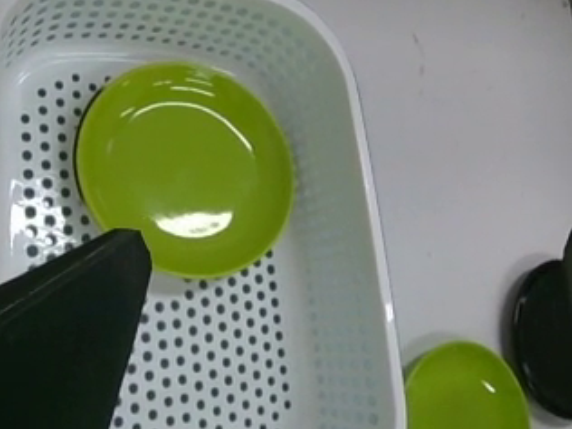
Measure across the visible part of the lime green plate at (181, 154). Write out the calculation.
Physical size: about 14.8 cm
Edges: (97, 99), (276, 236)
Apparent size = sqrt((276 - 97)^2 + (236 - 99)^2) = 225 px
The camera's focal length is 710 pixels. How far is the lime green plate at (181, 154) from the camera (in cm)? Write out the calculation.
Distance from the camera = focal length * physical size / apparent size = 710 * 14.8 / 225 = 46.7 cm
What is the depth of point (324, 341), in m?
0.50
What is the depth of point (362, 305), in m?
0.48
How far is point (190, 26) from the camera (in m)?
0.48
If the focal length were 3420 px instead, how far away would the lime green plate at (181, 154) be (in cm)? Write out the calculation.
Distance from the camera = focal length * physical size / apparent size = 3420 * 14.8 / 225 = 225.0 cm
